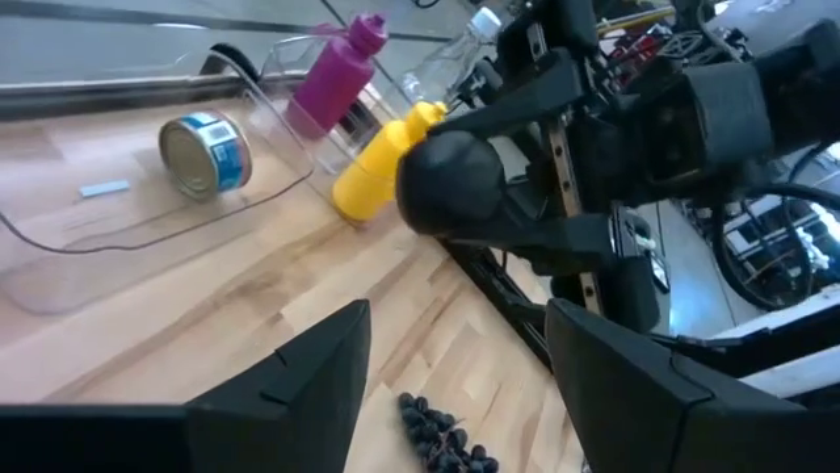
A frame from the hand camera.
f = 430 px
> How far apart are the fingertips and the dark round fruit seen at (x=407, y=400) in m? Just the number.
0.394
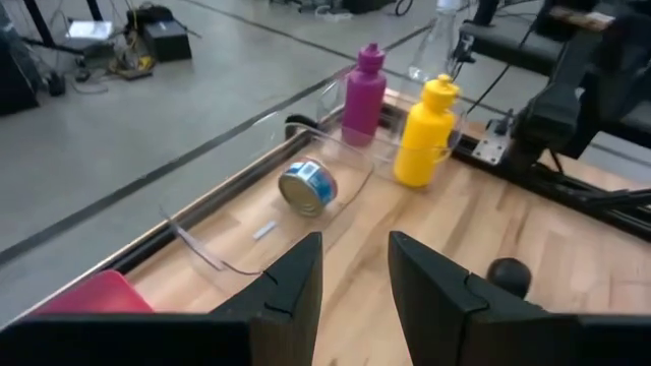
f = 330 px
> How far apart are the fingertips and the yellow bottle in m? Just the number.
0.445
